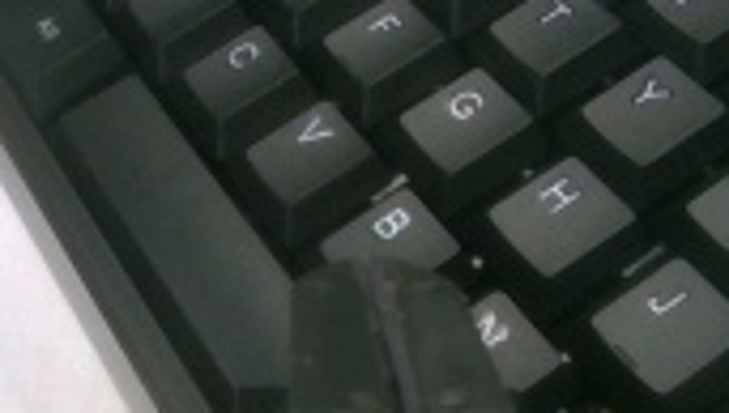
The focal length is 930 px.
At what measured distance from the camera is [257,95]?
134 mm

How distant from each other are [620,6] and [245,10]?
0.188 ft

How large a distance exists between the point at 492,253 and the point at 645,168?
0.022 m

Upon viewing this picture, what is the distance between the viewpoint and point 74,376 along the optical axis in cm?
13.4

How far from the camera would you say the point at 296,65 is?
137mm

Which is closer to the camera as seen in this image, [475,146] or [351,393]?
[351,393]

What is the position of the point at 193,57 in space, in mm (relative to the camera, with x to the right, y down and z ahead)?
(-27, -23, 143)

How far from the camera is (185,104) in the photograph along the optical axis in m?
0.139

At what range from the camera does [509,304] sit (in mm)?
112

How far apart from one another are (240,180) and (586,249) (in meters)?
0.047

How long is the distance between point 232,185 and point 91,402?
0.038m

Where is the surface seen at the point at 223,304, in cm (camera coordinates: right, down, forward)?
(-1.8, 1.3, 11.9)

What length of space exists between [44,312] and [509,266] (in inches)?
2.84

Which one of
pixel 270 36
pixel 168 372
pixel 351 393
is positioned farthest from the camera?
pixel 270 36

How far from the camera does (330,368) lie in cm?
7.7

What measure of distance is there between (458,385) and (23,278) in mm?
93

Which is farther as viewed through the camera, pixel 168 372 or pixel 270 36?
pixel 270 36

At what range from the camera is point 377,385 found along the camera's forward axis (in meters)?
0.075

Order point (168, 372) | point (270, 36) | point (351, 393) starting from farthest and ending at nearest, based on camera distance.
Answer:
point (270, 36), point (168, 372), point (351, 393)

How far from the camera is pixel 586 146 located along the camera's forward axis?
0.410ft

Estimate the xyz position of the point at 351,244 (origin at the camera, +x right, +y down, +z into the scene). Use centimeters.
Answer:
(-0.2, 0.5, 11.9)

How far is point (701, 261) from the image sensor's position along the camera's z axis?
0.378 feet
